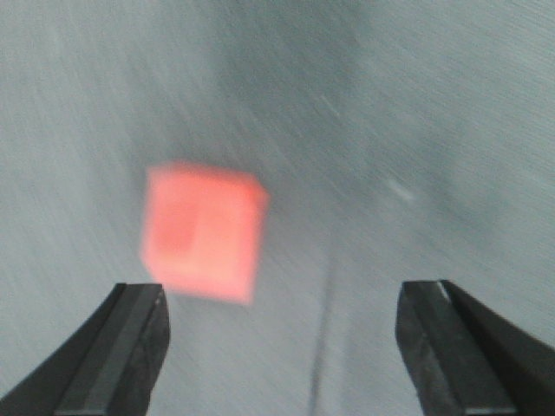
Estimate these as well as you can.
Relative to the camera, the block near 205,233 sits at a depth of 155 mm.
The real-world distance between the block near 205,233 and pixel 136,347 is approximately 67 mm.
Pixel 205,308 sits 191 mm from the camera.
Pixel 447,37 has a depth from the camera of 168 mm.
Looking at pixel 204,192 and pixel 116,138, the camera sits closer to pixel 204,192.
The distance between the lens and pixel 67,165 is 183 mm.
